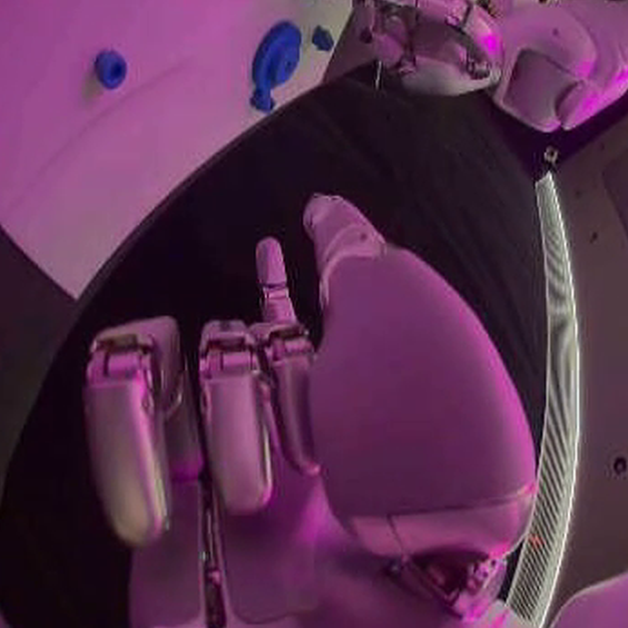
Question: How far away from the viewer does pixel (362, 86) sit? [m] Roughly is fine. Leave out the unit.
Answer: 0.94

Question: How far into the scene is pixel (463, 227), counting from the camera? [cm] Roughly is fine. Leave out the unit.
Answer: 99

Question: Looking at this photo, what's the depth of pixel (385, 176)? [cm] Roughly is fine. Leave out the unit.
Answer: 85

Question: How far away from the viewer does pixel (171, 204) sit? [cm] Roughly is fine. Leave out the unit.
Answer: 22

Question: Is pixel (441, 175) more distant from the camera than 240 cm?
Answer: no

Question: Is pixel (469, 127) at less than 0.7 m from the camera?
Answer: no

